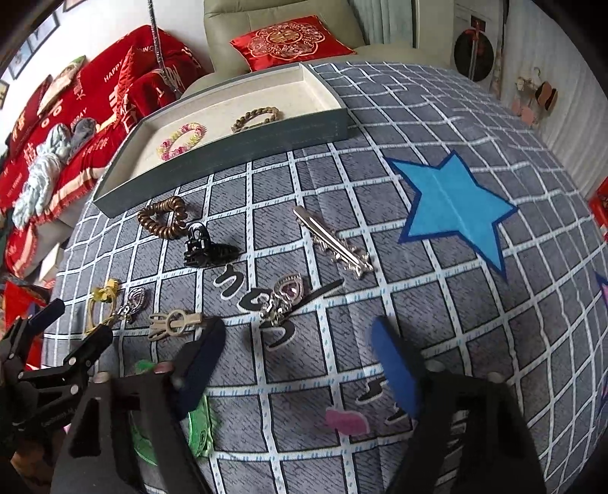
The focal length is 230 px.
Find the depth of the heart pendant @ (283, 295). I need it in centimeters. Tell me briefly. The heart pendant @ (283, 295) is at a depth of 13.8 centimeters.
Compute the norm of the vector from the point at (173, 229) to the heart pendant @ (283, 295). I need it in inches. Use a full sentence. In the real scene, the point at (173, 229) and the heart pendant @ (283, 295) are separated by 4.2 inches, point to point.
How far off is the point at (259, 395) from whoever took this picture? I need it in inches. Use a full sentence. The estimated depth of the point at (259, 395) from the camera is 4.4 inches.
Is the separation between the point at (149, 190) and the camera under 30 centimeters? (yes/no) Yes.
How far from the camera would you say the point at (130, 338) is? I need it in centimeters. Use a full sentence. Looking through the camera, the point at (130, 338) is about 13.9 centimeters away.
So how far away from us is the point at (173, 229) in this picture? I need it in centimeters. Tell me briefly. The point at (173, 229) sits 16.9 centimeters from the camera.
